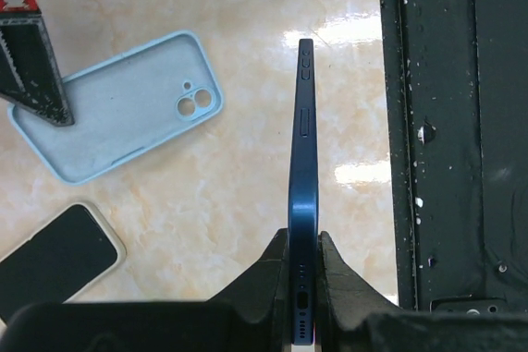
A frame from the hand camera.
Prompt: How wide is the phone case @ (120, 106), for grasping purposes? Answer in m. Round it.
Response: 0.08 metres

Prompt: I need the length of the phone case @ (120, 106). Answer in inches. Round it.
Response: 6 inches

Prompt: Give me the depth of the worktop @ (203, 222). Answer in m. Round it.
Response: 0.36 metres

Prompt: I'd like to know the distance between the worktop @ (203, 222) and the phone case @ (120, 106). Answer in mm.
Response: 128 millimetres

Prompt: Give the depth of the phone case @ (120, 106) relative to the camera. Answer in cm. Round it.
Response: 31 centimetres

